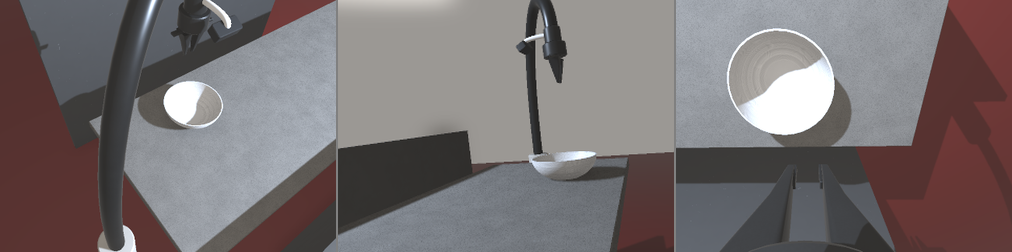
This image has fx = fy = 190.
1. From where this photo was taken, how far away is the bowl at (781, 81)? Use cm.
37.8 cm.
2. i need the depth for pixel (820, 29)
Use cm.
35.4 cm.
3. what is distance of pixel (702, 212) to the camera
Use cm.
63.1 cm.
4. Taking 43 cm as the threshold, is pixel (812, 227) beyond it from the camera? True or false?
True.
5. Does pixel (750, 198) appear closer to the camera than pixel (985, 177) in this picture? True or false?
True.
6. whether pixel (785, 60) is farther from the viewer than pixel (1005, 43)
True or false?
False.
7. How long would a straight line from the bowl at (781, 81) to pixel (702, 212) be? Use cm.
62.2 cm.
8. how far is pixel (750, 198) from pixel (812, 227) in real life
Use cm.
27.9 cm.
